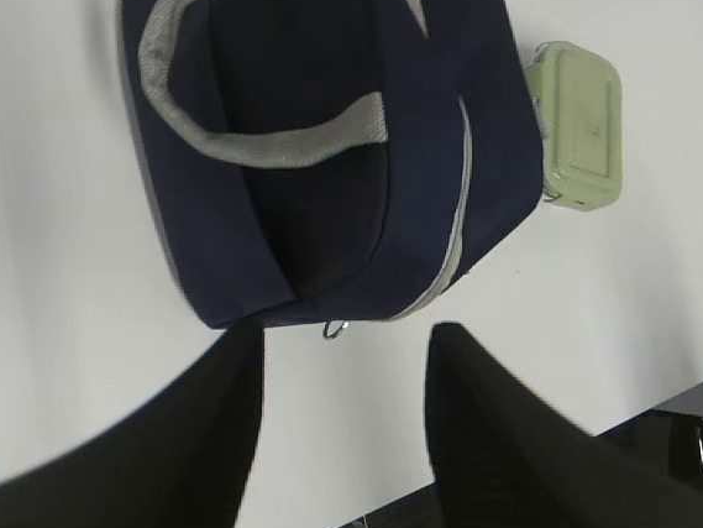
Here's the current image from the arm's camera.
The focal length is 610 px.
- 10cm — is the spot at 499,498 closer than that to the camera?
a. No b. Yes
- b. Yes
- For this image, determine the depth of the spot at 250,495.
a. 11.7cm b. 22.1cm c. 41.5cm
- c. 41.5cm
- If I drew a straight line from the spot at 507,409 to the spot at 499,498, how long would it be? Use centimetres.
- 1.2cm
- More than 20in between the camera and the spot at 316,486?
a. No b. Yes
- a. No
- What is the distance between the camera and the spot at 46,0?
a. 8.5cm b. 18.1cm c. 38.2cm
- c. 38.2cm
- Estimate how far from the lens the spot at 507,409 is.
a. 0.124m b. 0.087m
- b. 0.087m
